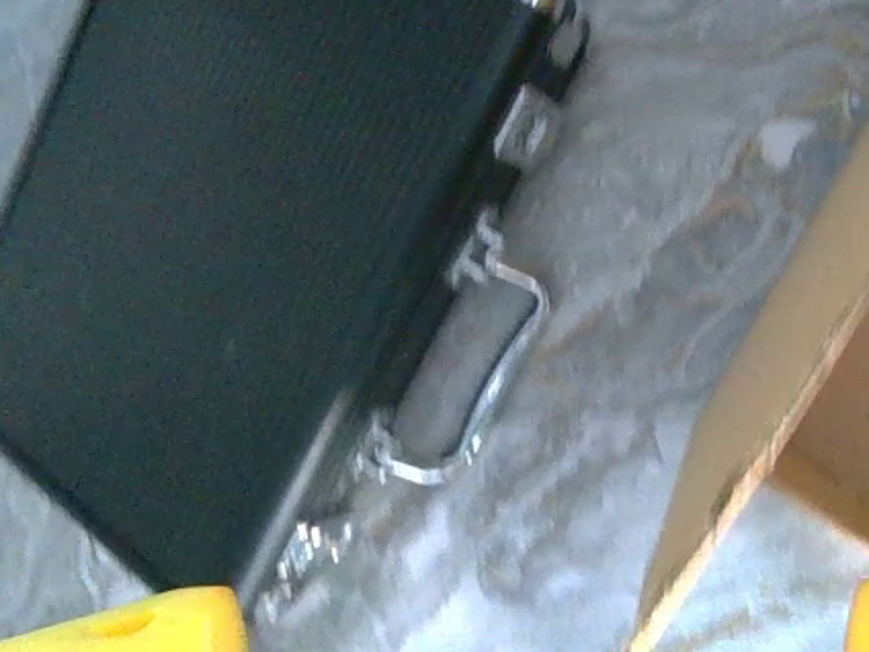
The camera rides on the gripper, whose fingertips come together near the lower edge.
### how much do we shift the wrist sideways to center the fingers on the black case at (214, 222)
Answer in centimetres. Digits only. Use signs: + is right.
-13.1

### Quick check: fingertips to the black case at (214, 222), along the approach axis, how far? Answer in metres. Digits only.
0.239

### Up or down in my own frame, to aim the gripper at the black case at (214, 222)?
down

